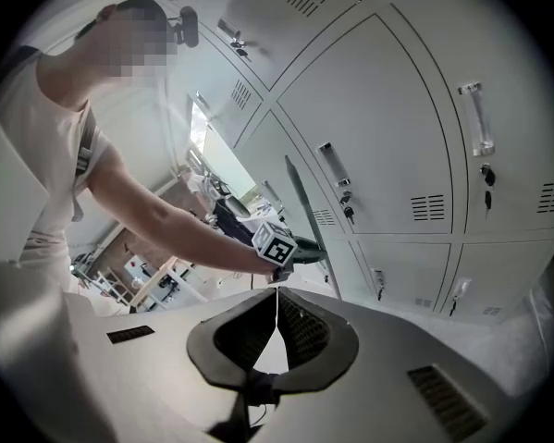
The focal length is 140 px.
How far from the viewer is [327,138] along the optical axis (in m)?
0.251

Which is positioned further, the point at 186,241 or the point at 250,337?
the point at 186,241

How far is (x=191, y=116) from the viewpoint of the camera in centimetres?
190.2

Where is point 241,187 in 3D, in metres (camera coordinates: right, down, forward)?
(-0.637, -0.623, 2.453)

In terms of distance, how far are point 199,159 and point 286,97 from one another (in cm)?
335.2

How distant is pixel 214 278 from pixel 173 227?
106.98 inches

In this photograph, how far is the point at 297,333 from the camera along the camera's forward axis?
0.076m

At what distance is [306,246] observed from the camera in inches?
14.77

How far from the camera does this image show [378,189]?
251 millimetres

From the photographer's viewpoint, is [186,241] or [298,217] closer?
[186,241]

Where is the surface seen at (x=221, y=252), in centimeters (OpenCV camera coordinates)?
(-12.4, 7.0, 29.5)

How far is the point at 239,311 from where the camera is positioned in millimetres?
71

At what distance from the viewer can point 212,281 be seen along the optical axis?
8.107ft

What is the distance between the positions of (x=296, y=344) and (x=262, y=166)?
18.69 inches

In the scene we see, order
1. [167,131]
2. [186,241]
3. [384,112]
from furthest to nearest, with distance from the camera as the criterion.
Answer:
1. [167,131]
2. [186,241]
3. [384,112]

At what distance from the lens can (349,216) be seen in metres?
0.314

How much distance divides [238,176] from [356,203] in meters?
2.214

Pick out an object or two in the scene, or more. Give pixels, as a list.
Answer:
- handle (312, 218)
